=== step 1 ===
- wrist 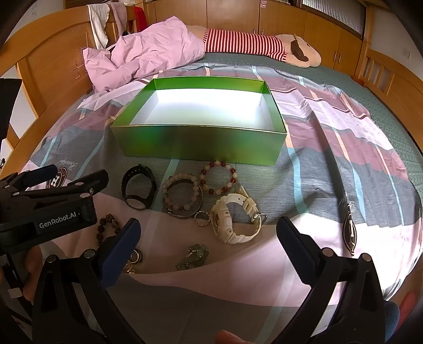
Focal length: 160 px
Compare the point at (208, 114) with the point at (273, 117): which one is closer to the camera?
The point at (273, 117).
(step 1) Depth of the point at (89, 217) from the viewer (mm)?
80 millimeters.
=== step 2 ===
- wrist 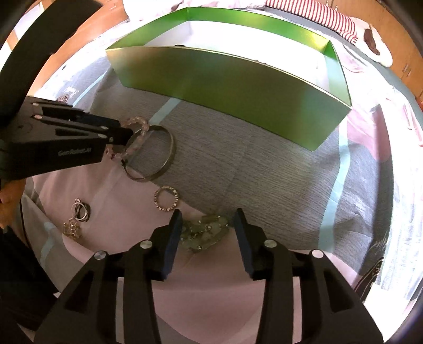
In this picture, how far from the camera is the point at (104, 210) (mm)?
132 millimeters.
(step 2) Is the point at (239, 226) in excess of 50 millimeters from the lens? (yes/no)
Yes.
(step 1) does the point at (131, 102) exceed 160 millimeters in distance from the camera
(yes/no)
Yes.
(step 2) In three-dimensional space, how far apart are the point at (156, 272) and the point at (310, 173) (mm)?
149 millimeters.
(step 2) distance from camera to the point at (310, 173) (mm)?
135 millimeters.
